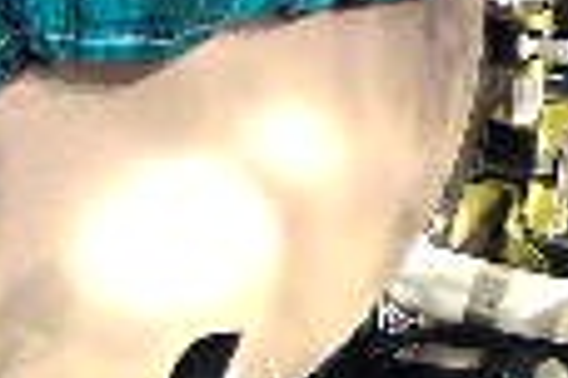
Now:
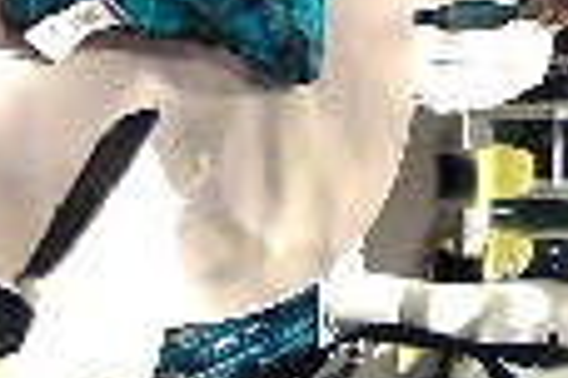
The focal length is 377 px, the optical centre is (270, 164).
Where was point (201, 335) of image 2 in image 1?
out of view
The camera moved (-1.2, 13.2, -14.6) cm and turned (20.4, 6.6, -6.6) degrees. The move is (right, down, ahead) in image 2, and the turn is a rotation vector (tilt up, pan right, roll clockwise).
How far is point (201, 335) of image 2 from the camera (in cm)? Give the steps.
Same point in image 1: out of view, so can't triangulate
Depth by eye: about 39.7 cm
